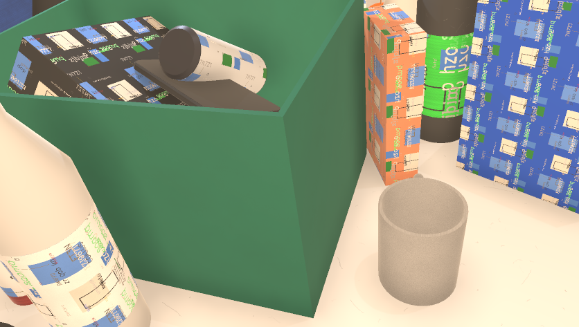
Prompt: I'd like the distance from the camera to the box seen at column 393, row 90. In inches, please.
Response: 18.5 inches

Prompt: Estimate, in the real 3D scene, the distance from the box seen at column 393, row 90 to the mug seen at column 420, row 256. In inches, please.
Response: 7.2 inches

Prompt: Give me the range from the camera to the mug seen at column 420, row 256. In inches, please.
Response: 14.6 inches

